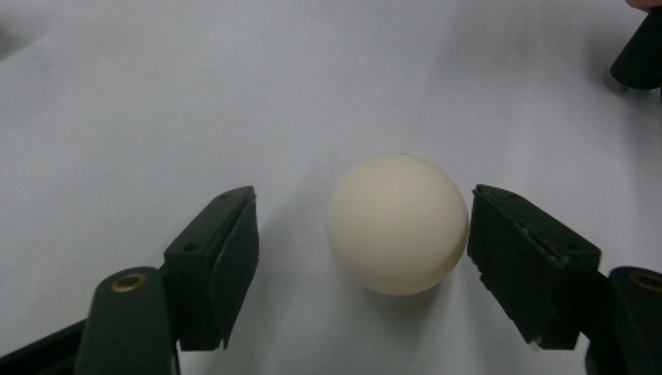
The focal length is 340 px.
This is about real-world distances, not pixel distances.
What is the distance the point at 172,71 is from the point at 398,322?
0.140 m

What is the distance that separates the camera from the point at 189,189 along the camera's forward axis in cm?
12.0

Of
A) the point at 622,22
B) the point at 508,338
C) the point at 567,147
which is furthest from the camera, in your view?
the point at 622,22

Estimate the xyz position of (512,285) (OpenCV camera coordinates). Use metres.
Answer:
(0.040, 0.021, 0.074)

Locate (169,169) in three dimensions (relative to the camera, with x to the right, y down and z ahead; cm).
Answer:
(-5.9, -0.7, 12.4)

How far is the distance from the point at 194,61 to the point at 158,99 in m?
0.028

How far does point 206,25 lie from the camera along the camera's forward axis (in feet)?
0.565

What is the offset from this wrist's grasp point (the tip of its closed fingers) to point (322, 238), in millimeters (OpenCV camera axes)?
(-13, 10, 3)

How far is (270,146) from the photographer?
135mm

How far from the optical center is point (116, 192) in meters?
0.116

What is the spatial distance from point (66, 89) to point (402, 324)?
0.159 m

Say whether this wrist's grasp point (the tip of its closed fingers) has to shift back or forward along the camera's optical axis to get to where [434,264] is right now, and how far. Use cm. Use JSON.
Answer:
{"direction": "back", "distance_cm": 3.0}

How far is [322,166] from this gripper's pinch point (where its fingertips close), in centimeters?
2.8

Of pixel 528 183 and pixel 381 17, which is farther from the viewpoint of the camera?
pixel 381 17

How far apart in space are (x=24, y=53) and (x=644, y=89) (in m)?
0.292

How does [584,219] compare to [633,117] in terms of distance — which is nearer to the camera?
[584,219]

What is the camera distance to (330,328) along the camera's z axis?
0.330 feet

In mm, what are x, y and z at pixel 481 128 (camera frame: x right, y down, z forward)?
(69, -27, 155)

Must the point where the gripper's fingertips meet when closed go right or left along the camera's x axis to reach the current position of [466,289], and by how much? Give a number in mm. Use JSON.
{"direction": "right", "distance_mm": 35}

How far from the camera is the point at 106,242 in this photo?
107mm

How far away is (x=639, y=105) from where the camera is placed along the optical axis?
17.9cm

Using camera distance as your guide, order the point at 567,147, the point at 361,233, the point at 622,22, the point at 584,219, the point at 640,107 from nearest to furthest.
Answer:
1. the point at 361,233
2. the point at 584,219
3. the point at 567,147
4. the point at 640,107
5. the point at 622,22

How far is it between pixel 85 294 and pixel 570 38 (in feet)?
0.907

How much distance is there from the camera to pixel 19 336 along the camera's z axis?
0.297 ft

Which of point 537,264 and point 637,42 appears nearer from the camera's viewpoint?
point 537,264

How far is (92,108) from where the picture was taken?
0.135 meters

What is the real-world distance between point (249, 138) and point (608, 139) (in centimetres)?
16.8
